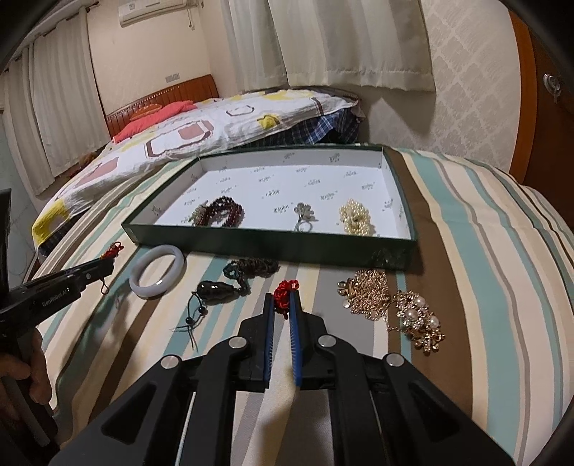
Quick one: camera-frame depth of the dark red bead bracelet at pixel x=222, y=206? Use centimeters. around 26.3 centimetres
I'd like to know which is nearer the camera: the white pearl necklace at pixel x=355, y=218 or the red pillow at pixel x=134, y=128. the white pearl necklace
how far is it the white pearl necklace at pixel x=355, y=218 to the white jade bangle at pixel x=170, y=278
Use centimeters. around 18.7 centimetres
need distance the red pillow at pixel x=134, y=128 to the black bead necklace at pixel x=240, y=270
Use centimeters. around 227.7 centimetres
